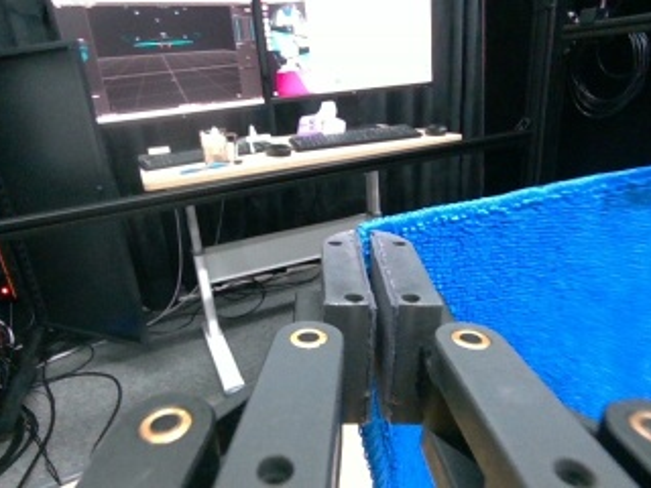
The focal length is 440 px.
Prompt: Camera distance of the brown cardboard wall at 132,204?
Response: Can't see any brown cardboard wall.

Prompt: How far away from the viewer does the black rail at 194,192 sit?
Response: 1.03 meters.

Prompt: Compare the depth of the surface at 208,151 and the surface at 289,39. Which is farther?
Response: The surface at 289,39.

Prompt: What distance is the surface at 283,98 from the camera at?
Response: 1.58 meters.

